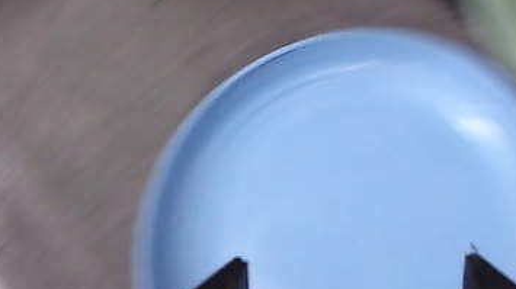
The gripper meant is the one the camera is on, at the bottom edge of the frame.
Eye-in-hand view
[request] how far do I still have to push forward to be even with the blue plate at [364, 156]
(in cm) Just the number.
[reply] 20.0
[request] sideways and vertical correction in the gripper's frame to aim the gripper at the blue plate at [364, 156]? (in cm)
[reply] 0.6 right, then 6.5 down
